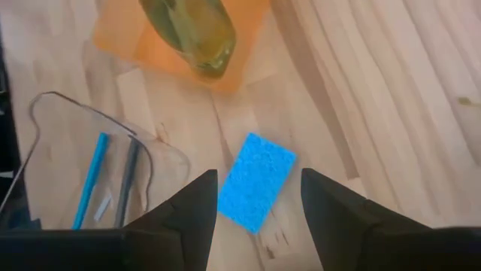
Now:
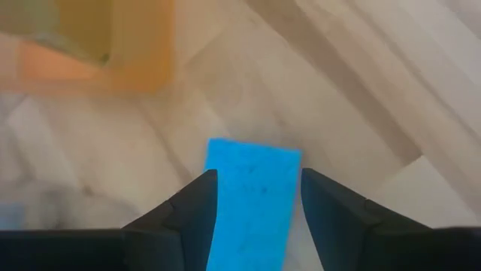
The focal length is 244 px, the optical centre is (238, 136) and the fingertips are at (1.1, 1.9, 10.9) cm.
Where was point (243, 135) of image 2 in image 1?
[267, 136]
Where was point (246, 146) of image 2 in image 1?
[267, 142]
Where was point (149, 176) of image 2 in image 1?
[204, 143]
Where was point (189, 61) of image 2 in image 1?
[250, 85]
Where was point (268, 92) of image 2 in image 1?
[288, 116]
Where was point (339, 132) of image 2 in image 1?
[320, 150]
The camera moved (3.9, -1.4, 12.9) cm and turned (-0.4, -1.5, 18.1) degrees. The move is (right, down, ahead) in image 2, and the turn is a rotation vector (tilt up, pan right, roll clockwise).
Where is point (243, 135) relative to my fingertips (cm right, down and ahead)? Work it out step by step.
Same point in image 1: (267, 136)
Lens distortion: small
Without the rotation = (267, 136) rotated by (0.4, 1.5, -18.1) degrees = (272, 124)
Parallax in x = 272 - 243 = 29 px
Pixels from centre = 272 - 238 = 34 px
Depth = (focal length * move right - pixels from centre * move ahead) / parallax = (244 * 3.9 - 34 * 12.9) / 29 = (951.6 - 438.6) / 29 = 513 / 29 = 17.7 cm
Right of the camera = (x - centre x) * depth / focal length = (243 - 238) * 17.7 / 244 = 0.4 cm
Down from the camera = (y - centre y) * depth / focal length = (135 - 136) * 17.7 / 244 = -0.1 cm
From the fingertips = (right, down, depth) - fingertips = (0.4, -0.1, 17.7) - (1.1, 1.9, 10.9) = (-0.7, -2.0, 6.8) cm
Between the fingers? no
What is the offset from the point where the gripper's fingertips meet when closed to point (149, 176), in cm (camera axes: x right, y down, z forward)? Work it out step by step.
Same point in image 1: (204, 143)
Lens distortion: small
Without the rotation = (204, 143) rotated by (0.4, 1.5, -18.1) degrees = (214, 150)
Parallax in x = 214 - 149 = 65 px
Pixels from centre = 214 - 238 = -24 px
Depth = (focal length * move right - pixels from centre * move ahead) / parallax = (244 * 3.9 - (-24) * 12.9) / 65 = (951.6 - (-309.6)) / 65 = 1261.2 / 65 = 19.4 cm
Right of the camera = (x - centre x) * depth / focal length = (149 - 238) * 19.4 / 244 = -7.1 cm
Down from the camera = (y - centre y) * depth / focal length = (176 - 136) * 19.4 / 244 = 3.2 cm
From the fingertips = (right, down, depth) - fingertips = (-7.1, 3.2, 19.4) - (1.1, 1.9, 10.9) = (-8.2, 1.3, 8.5) cm
Between the fingers? no
